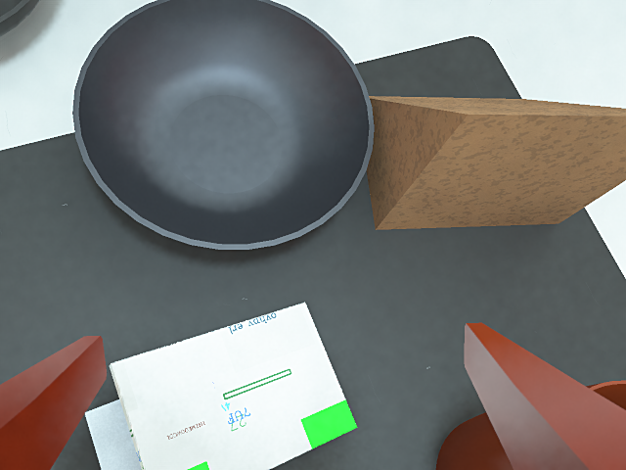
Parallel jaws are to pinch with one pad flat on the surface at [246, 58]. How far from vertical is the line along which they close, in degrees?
38
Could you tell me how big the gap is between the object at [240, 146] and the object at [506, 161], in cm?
0.5
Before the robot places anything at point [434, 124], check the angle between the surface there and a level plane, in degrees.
90
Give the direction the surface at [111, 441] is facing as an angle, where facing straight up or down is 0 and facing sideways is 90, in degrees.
0
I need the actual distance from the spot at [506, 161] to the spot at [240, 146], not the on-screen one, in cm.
15.9
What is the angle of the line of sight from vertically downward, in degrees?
24
